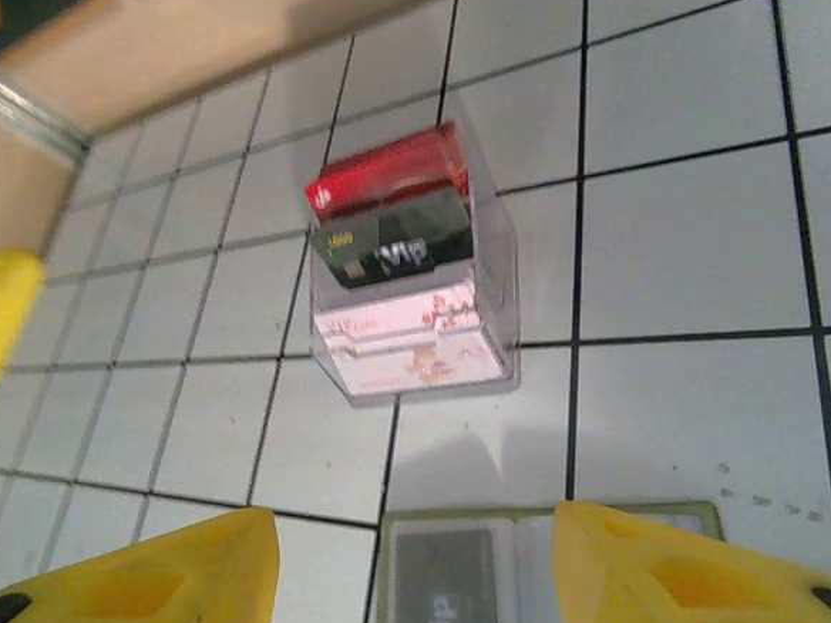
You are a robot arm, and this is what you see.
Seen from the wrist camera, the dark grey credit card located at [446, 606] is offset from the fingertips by 0.019 meters to the right.
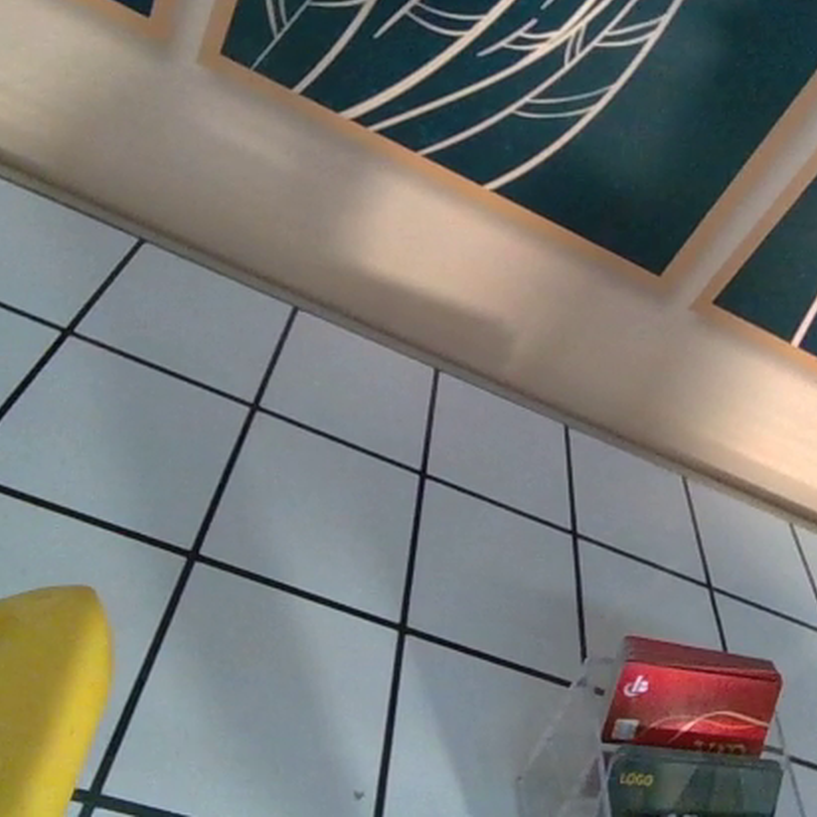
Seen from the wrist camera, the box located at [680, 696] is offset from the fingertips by 0.077 meters to the right.
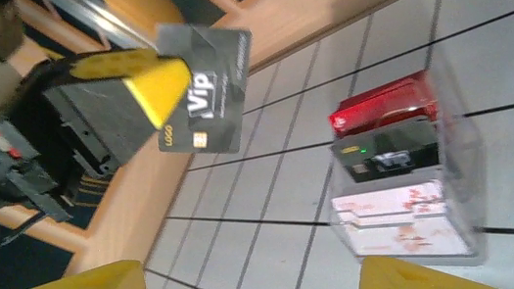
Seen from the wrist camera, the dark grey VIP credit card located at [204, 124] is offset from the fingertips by 0.027 meters to the left.
